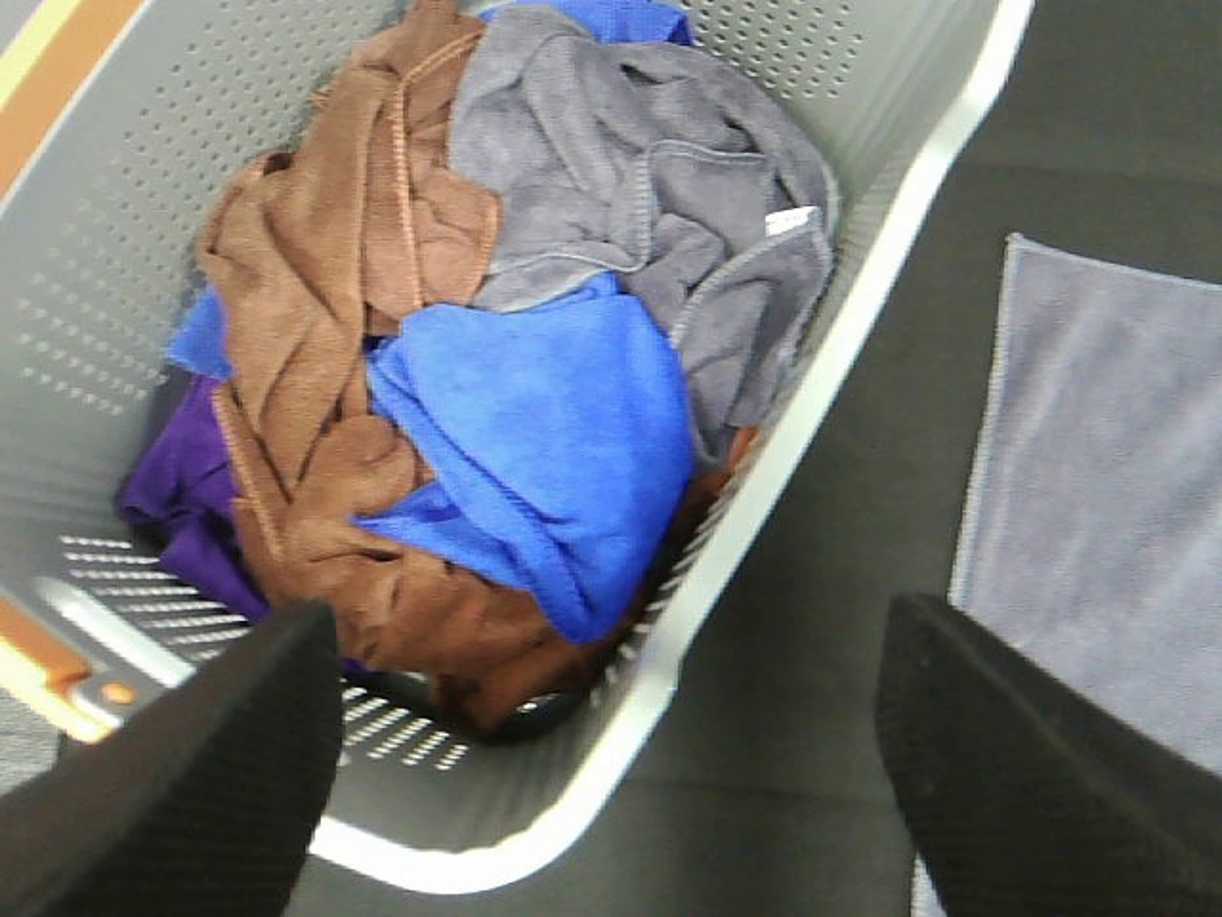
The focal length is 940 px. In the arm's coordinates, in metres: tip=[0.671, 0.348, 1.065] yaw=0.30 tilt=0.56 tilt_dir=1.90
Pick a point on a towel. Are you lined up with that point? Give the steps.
Towel: pixel (638, 161)
Spot straight below the gripper: (602, 620)
Gap right in the picture ~ 0.013 m
Gap up in the picture ~ 0.203 m
Picture right, in the arm's axes = (cos(yaw), sin(yaw)) = (cos(0.30), sin(0.30)) = (0.955, 0.296)
Picture up, in the arm's axes = (-sin(yaw), cos(yaw)) = (-0.296, 0.955)
Move = gap right * picture right + gap up * picture up = 0.013 * (0.955, 0.296) + 0.203 * (-0.296, 0.955) = (-0.048, 0.198) m
New position = tip + move = (0.671, 0.348) + (-0.048, 0.198) = (0.623, 0.546) m
Length of the move = sqrt((-0.048)**2 + 0.198**2) = 0.204 m
Lined up (within 0.02 m)? 0.204 >= 0.02, so no
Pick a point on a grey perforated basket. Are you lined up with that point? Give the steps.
Grey perforated basket: pixel (205, 85)
Spot straight below the gripper: (602, 620)
Gap right in the picture ~ -0.159 m
Gap up in the picture ~ 0.204 m
Picture right, in the arm's axes = (cos(yaw), sin(yaw)) = (cos(0.30), sin(0.30)) = (0.955, 0.296)
Picture up, in the arm's axes = (-sin(yaw), cos(yaw)) = (-0.296, 0.955)
Move = gap right * picture right + gap up * picture up = -0.159 * (0.955, 0.296) + 0.204 * (-0.296, 0.955) = (-0.212, 0.148) m
New position = tip + move = (0.671, 0.348) + (-0.212, 0.148) = (0.459, 0.496) m
Length of the move = sqrt((-0.212)**2 + 0.148**2) = 0.259 m
Lined up (within 0.02 m)? 0.259 >= 0.02, so no
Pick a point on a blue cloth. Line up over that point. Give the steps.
Blue cloth: pixel (545, 411)
Spot straight below the gripper: (602, 620)
Gap right in the picture ~ -0.027 m
Gap up in the picture ~ 0.087 m
Picture right, in the arm's axes = (cos(yaw), sin(yaw)) = (cos(0.30), sin(0.30)) = (0.955, 0.296)
Picture up, in the arm's axes = (-sin(yaw), cos(yaw)) = (-0.296, 0.955)
Move = gap right * picture right + gap up * picture up = -0.027 * (0.955, 0.296) + 0.087 * (-0.296, 0.955) = (-0.052, 0.075) m
New position = tip + move = (0.671, 0.348) + (-0.052, 0.075) = (0.619, 0.423) m
Length of the move = sqrt((-0.052)**2 + 0.075**2) = 0.091 m
Lined up before moving (within 0.02 m)? 0.091 >= 0.02, so no
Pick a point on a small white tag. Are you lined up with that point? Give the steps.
Small white tag: pixel (783, 220)
Spot straight below the gripper: (602, 620)
Gap right in the picture ~ 0.079 m
Gap up in the picture ~ 0.179 m
Picture right, in the arm's axes = (cos(yaw), sin(yaw)) = (cos(0.30), sin(0.30)) = (0.955, 0.296)
Picture up, in the arm's axes = (-sin(yaw), cos(yaw)) = (-0.296, 0.955)
Move = gap right * picture right + gap up * picture up = 0.079 * (0.955, 0.296) + 0.179 * (-0.296, 0.955) = (0.022, 0.194) m
New position = tip + move = (0.671, 0.348) + (0.022, 0.194) = (0.693, 0.542) m
Length of the move = sqrt(0.022**2 + 0.194**2) = 0.195 m
Lined up (within 0.02 m)? 0.195 >= 0.02, so no
